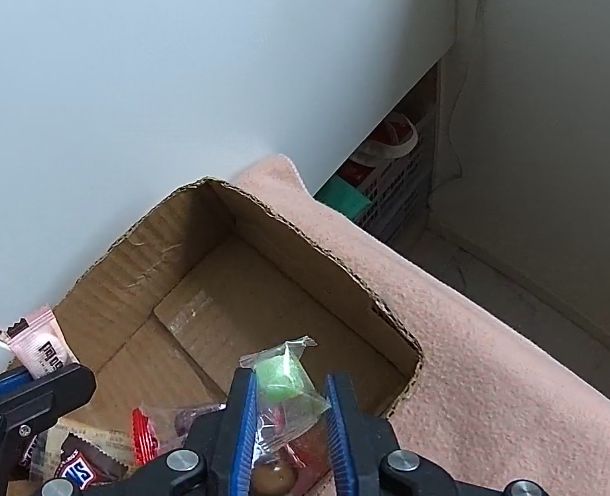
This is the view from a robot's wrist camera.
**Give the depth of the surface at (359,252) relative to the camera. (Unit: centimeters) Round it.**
Approximately 26 cm

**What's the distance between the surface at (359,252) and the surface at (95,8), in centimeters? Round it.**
Approximately 21 cm

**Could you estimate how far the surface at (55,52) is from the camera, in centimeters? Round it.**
Approximately 17 cm

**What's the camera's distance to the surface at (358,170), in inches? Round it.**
Approximately 23 in

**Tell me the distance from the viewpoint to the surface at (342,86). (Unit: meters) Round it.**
Approximately 0.38 m

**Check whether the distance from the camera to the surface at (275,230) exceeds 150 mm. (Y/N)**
Y

